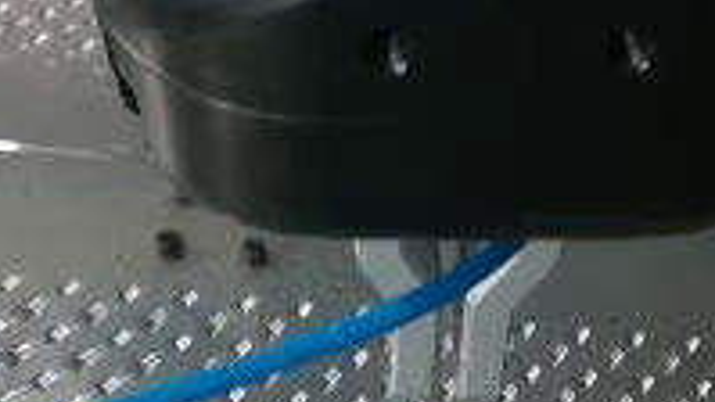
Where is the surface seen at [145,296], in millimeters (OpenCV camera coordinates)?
(-73, 33, 375)

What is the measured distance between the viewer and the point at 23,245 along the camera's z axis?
0.387 meters

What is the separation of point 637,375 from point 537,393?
0.126ft

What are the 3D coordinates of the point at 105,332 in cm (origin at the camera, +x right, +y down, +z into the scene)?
(-8.4, 4.4, 36.1)

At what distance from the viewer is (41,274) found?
1.237ft

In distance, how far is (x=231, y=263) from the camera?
1.284 feet

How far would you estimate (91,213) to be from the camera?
1.319 ft

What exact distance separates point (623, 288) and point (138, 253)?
17.8 centimetres

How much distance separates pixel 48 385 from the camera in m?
0.343

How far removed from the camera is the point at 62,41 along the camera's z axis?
478 mm

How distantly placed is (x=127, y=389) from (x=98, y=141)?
0.124m

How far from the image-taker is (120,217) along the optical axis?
0.403 metres

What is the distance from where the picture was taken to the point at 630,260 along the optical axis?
1.363ft

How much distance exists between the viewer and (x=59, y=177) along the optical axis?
0.414 metres

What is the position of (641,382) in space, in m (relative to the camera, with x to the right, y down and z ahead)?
(0.098, 0.063, 0.372)
